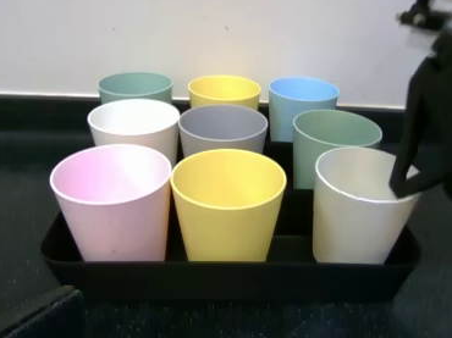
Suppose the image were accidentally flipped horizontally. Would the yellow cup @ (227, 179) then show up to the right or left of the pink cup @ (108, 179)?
left
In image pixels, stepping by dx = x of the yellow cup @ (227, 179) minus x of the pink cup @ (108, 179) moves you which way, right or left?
right
